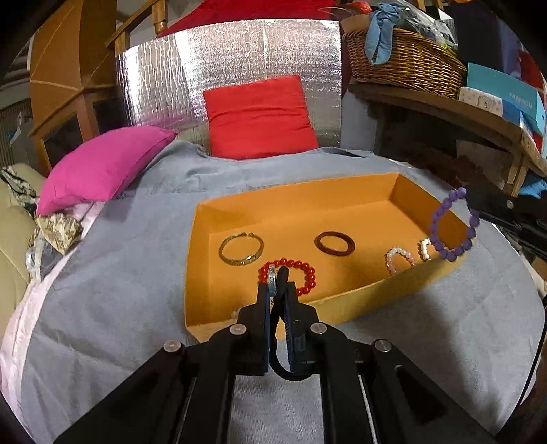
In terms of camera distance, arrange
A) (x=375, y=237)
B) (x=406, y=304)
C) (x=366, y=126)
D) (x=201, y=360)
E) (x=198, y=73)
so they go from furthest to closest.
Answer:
(x=366, y=126), (x=198, y=73), (x=375, y=237), (x=406, y=304), (x=201, y=360)

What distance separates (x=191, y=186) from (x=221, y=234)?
0.705ft

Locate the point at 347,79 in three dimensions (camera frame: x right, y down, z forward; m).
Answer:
(0.334, -0.703, 0.716)

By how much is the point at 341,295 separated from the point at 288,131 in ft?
2.274

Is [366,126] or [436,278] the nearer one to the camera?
[436,278]

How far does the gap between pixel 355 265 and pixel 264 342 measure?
20.8 centimetres

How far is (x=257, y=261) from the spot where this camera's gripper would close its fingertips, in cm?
14.7

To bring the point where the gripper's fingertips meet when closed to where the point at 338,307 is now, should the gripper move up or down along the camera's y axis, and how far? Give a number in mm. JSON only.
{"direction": "down", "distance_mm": 31}

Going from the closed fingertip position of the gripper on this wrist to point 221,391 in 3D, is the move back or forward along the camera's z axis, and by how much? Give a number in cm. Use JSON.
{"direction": "back", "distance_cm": 8.2}

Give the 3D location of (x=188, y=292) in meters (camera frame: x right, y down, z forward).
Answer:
(-0.080, 0.055, 0.183)

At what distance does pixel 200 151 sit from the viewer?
0.582 m

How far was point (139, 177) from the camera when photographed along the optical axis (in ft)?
1.507

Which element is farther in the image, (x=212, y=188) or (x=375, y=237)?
(x=212, y=188)

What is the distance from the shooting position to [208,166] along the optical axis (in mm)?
537

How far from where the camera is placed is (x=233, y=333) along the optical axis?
0.079 m

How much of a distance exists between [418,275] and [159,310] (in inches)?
12.24

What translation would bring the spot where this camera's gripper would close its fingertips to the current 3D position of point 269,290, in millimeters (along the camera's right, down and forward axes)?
(-2, -4, -16)

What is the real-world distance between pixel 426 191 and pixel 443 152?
2.029 feet

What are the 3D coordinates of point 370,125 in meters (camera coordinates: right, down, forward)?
(0.513, -0.576, 0.917)

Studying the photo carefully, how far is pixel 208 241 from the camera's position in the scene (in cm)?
31.7

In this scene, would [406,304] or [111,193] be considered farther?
[111,193]

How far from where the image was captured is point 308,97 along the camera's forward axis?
2.592 feet

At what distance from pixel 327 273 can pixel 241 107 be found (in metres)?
0.731

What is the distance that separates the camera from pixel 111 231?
0.374 meters

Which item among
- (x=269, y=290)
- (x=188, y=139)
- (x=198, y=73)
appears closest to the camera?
(x=269, y=290)

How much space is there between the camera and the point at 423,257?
0.244 m

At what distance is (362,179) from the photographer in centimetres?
33.1
